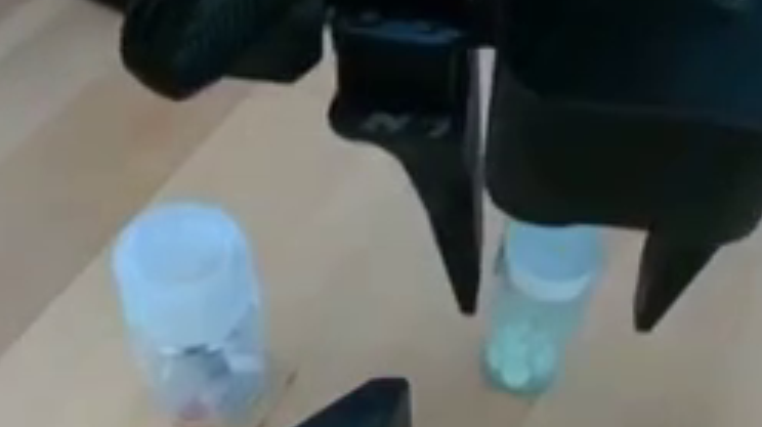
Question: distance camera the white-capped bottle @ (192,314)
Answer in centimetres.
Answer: 23.7 centimetres

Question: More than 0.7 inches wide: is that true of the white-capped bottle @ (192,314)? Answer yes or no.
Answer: yes

